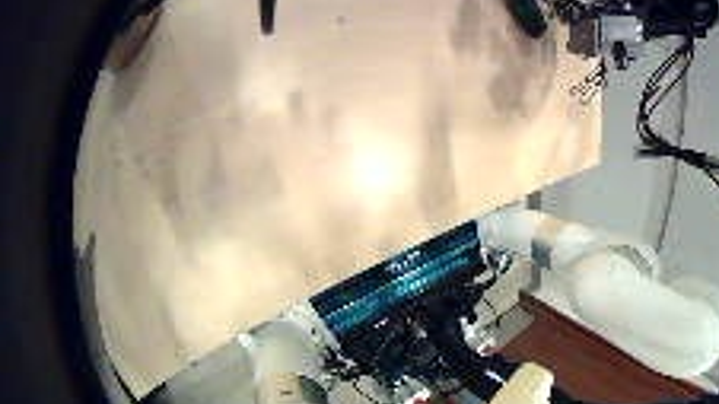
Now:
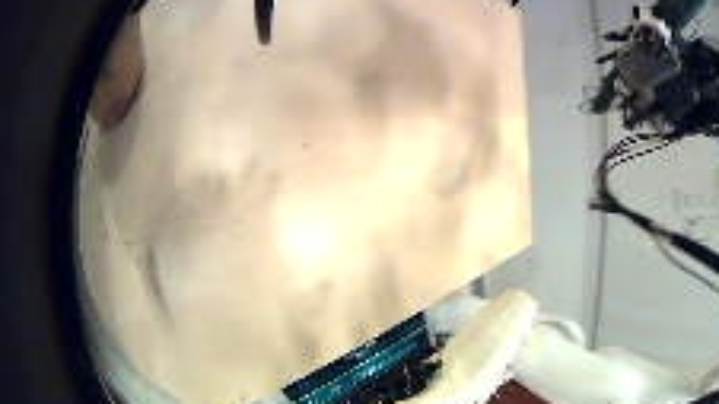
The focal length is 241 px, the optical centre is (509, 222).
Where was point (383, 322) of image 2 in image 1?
[428, 231]
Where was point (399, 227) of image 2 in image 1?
[450, 119]
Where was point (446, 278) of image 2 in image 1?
[503, 186]
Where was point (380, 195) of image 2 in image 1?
[428, 80]
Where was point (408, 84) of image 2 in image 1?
out of view
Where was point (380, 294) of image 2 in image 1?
[426, 195]
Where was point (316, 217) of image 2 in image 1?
[352, 100]
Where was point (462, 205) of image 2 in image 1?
[525, 105]
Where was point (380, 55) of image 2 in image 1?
out of view
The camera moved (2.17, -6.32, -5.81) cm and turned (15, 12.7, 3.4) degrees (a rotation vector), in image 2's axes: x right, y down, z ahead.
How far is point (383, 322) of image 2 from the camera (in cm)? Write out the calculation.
Same point in image 1: (428, 231)
Lens distortion: too large to triangulate
Estimated depth ≈ 35.9 cm
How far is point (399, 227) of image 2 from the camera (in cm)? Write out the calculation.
Same point in image 1: (450, 119)
Lens distortion: too large to triangulate
Estimated depth ≈ 38.2 cm
